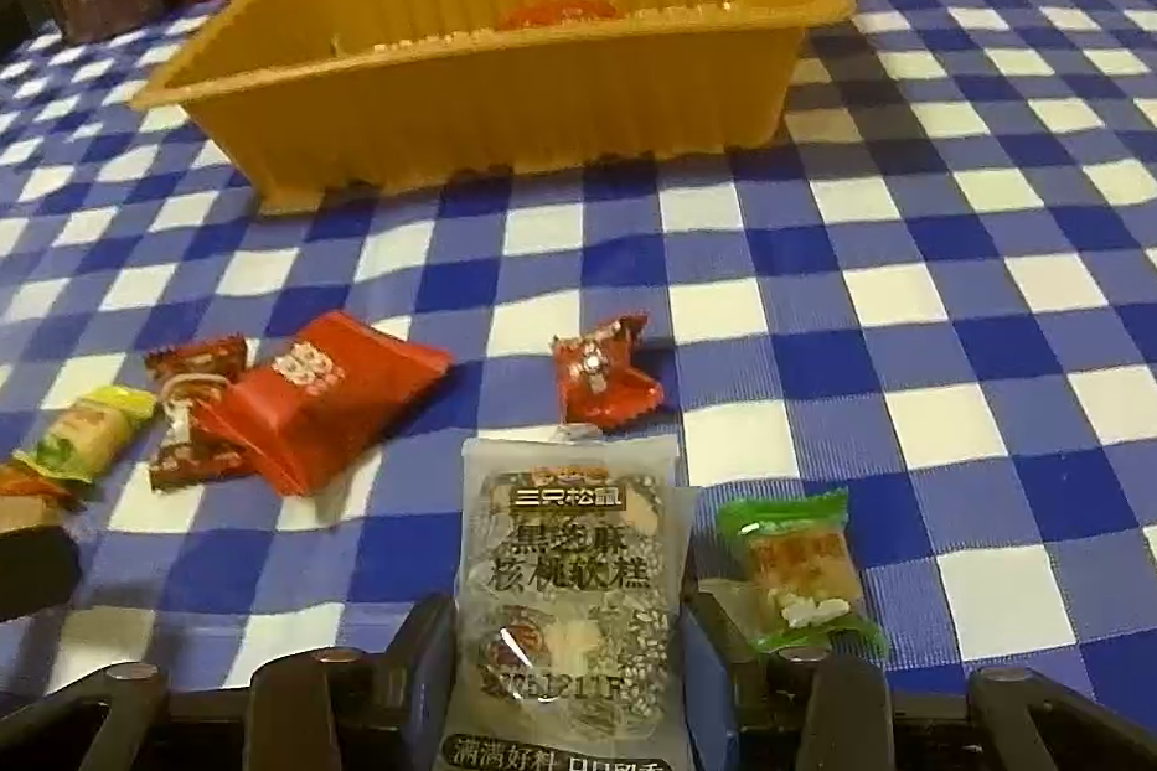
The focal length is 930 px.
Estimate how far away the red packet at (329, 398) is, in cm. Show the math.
Real span ≈ 3.5 cm
Opposite edges: (285, 351), (371, 444)
Span in the image = √((371 - 285)² + (444 - 351)²) = 127 px
Distance from the camera = focal length × real span / span in the image = 930 × 3.5 / 127 = 25.6 cm
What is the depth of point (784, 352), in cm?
25.5
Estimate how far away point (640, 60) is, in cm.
30.5
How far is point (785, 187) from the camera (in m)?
0.318
